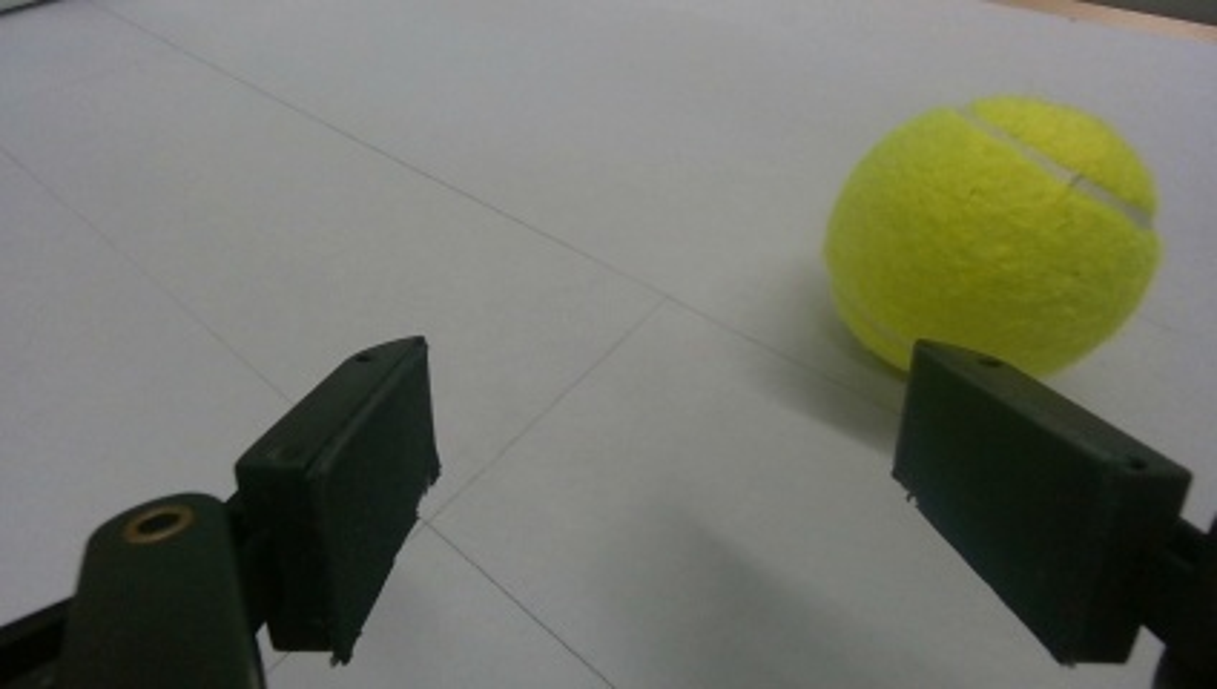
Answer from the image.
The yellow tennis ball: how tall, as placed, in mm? 67 millimeters.
